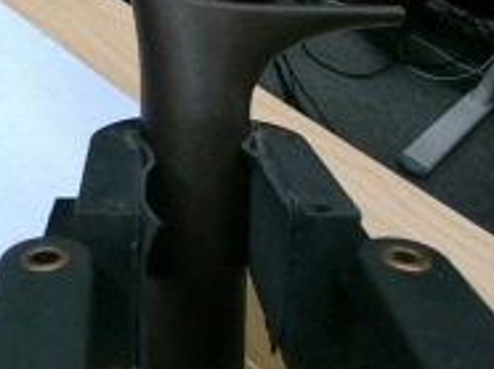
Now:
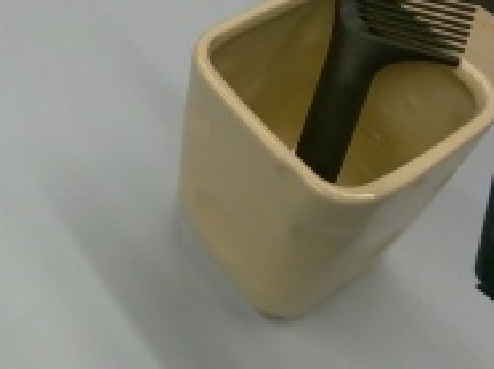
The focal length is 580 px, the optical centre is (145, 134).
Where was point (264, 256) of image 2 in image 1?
out of view
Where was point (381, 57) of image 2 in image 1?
moved
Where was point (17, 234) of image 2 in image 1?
out of view
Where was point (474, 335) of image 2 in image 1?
out of view
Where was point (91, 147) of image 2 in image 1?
out of view
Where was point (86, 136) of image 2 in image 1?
out of view
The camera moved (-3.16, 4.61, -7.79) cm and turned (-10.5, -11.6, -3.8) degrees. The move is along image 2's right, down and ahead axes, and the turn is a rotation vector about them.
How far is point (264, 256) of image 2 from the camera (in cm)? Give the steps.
Match in image 1: out of view, so can't triangulate
Estimated depth ~ 21.0 cm
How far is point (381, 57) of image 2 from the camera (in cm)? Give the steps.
Match in image 1: it moved, so can't triangulate
Estimated depth ~ 20.1 cm
